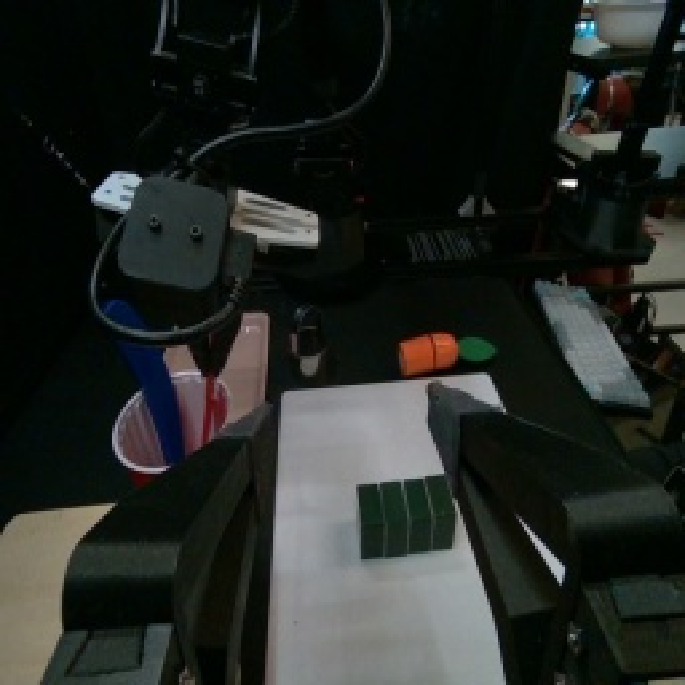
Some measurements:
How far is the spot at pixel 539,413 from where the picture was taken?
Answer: 51.0cm
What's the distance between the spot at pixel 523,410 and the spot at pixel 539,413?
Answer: 1.9cm
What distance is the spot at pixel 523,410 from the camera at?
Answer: 51.3cm
